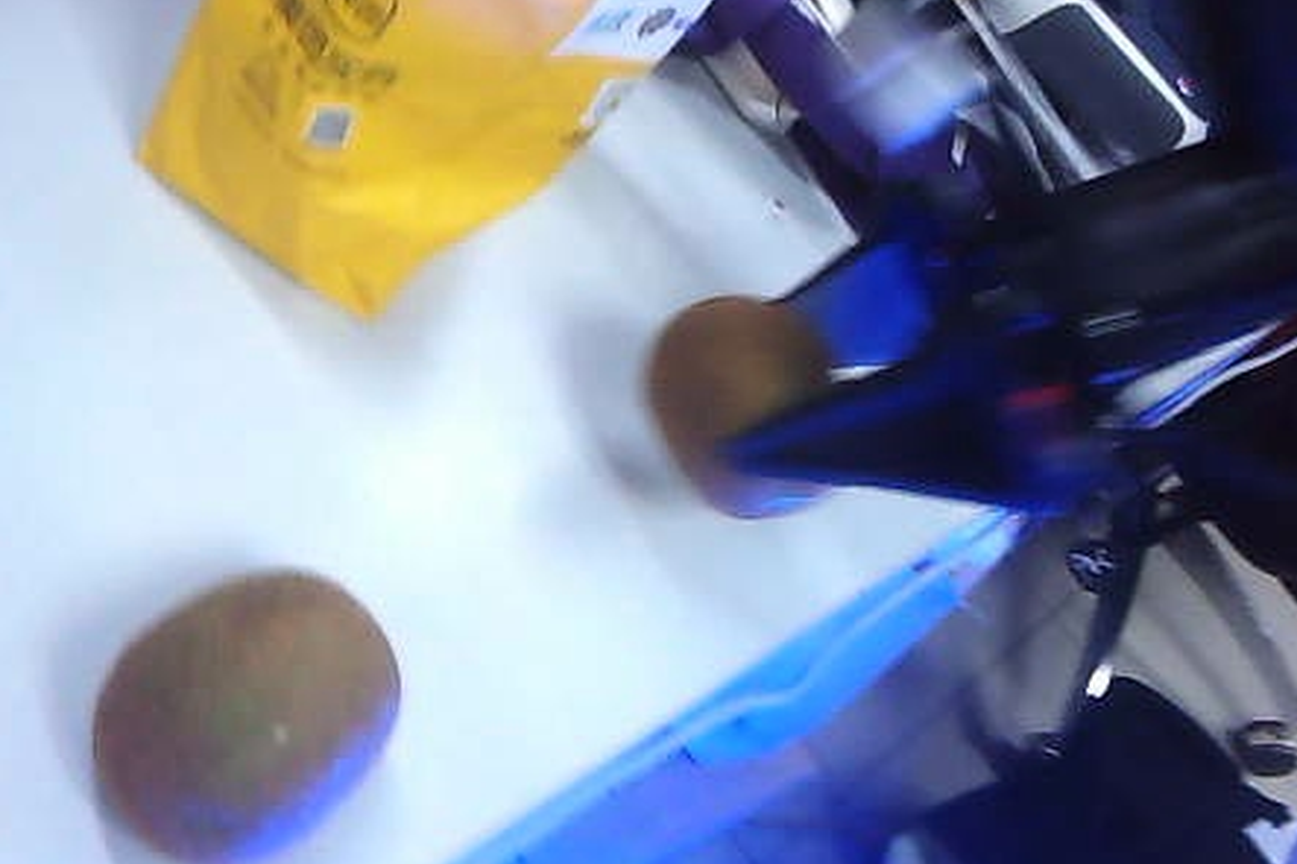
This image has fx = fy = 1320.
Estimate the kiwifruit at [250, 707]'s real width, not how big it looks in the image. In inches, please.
about 2.7 inches
